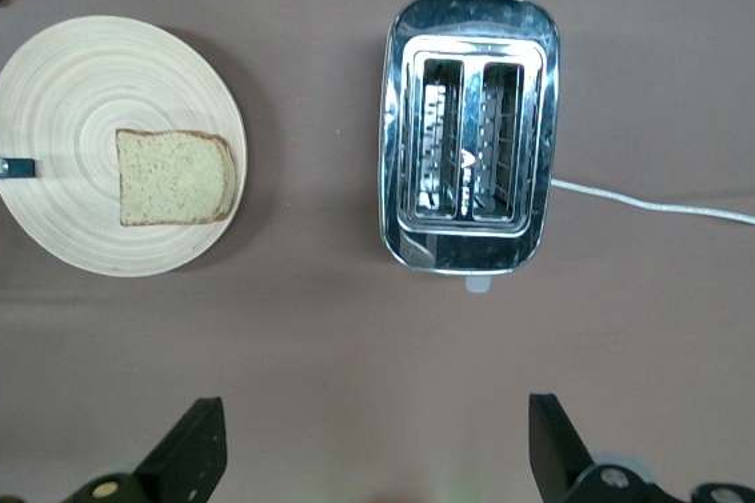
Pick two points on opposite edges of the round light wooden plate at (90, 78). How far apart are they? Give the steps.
Physical span ~ 30.0 cm
Edge pixels: (116, 18), (116, 275)
Span in pixels = 275 - 18 = 257 px
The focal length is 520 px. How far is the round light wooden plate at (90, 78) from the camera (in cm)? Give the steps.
Depth = focal length * physical span / span in pixels = 520 * 30.0 / 257 = 60.7 cm
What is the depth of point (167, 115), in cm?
61.4
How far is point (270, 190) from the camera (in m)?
0.65
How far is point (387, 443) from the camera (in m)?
0.70
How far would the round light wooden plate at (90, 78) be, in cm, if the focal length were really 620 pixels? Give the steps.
Depth = focal length * physical span / span in pixels = 620 * 30.0 / 257 = 72.4 cm
